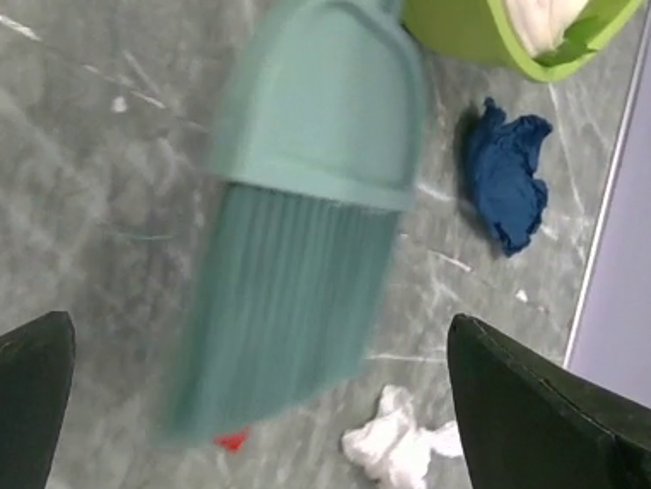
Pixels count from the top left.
Say which is nearer to the lens: point (62, 159) or point (547, 448).
point (547, 448)
Which one is closer to the lens, point (14, 214) or point (593, 306), in this image?
point (14, 214)
Measure point (547, 448) to point (19, 233), straight line.
0.23 meters
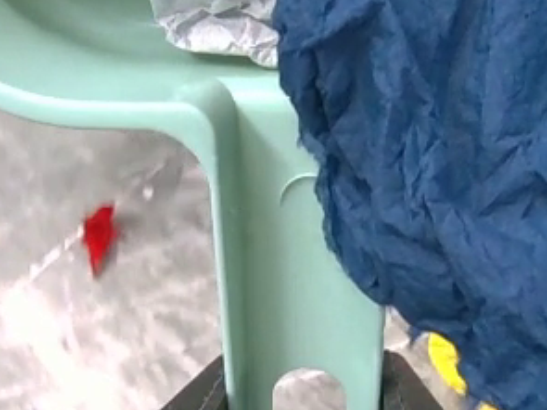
Say which is nearer to the lens: point (262, 64) or point (138, 370).
point (262, 64)
Which one is closer to the lens, point (123, 258) or point (303, 314), in this image?
point (303, 314)
Measure point (262, 64) to point (438, 318), straight line.
0.05 meters
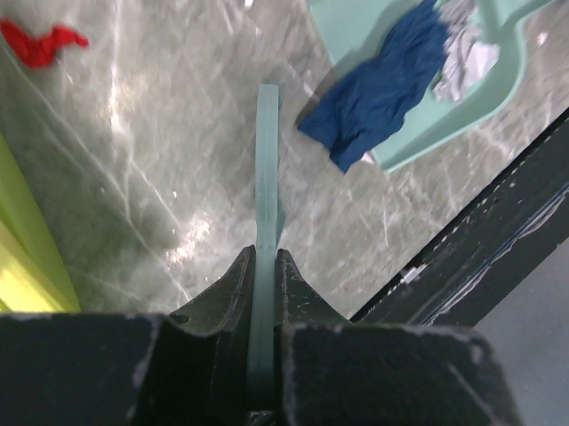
Say which is nearer to the lens: point (61, 18) or point (179, 260).
point (61, 18)
Which one is closer to the lens, point (69, 110) or point (147, 248), in this image?
point (69, 110)
Measure point (69, 110) to point (147, 248), straight line.
0.11 meters
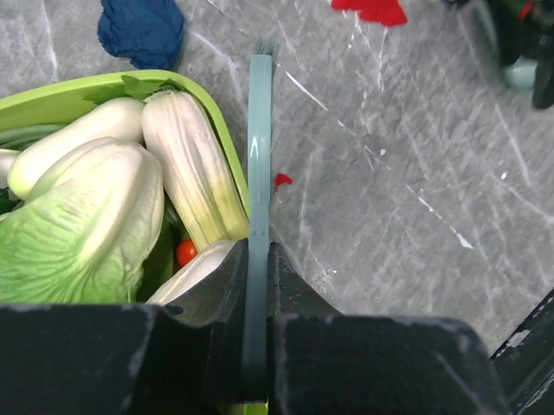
Say which is nearer to the lens: point (245, 295) or point (518, 94).
point (245, 295)
Measure point (106, 251) to point (311, 212), straight line.
0.21 meters
